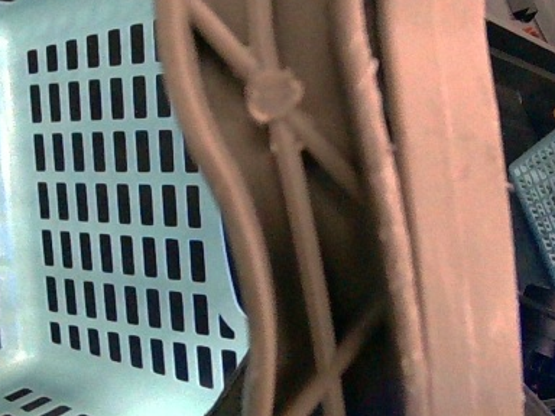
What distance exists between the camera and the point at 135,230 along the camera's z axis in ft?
0.984

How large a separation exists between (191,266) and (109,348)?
79 millimetres

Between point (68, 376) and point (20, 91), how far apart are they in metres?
0.160

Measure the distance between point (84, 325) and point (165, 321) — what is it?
0.060m

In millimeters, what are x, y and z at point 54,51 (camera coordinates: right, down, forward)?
(-117, -82, 302)

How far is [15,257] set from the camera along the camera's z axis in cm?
33.4

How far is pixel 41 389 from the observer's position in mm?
323

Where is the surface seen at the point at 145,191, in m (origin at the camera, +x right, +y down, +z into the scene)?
(-0.066, -0.009, 0.294)

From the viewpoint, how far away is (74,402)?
31.0 cm

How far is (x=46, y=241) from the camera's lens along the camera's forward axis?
328mm

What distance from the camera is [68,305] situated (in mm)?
332

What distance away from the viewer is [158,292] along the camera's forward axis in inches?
11.74

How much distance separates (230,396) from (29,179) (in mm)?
293

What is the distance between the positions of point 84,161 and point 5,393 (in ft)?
0.444

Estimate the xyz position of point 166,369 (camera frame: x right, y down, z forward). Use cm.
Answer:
(-5.6, 8.2, 30.2)

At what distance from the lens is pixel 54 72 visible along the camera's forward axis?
0.305m

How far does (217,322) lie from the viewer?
282 millimetres
